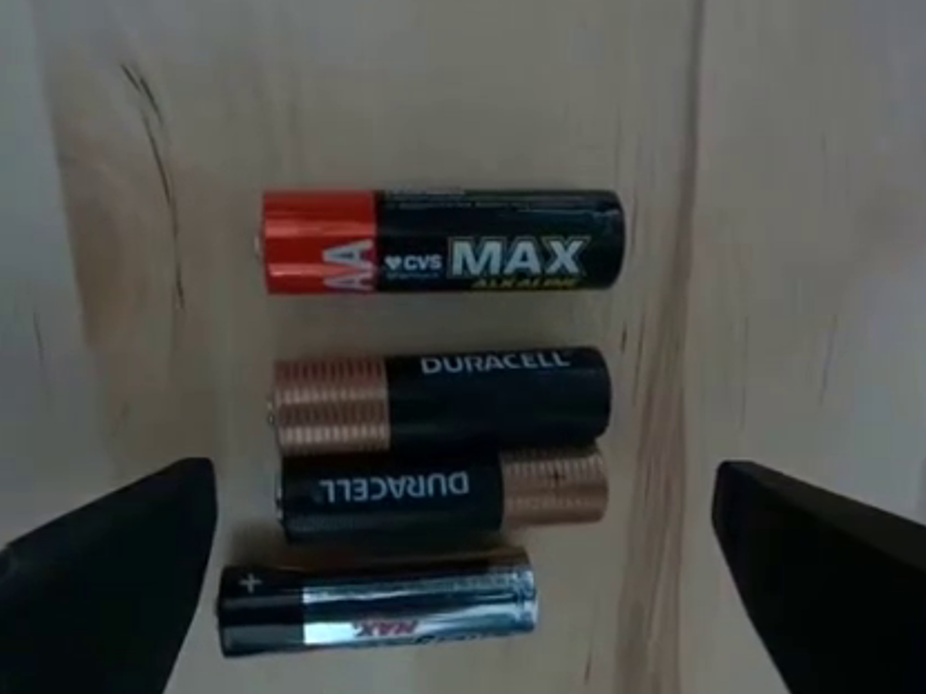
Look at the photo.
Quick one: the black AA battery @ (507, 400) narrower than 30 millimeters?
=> Yes.
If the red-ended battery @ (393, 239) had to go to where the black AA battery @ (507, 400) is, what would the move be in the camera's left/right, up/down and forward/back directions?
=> Right 16 millimeters, down 22 millimeters, forward 9 millimeters.
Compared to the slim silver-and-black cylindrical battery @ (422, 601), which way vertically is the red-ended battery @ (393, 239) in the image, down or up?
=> Up.
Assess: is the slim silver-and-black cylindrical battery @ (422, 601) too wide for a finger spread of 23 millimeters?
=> No.
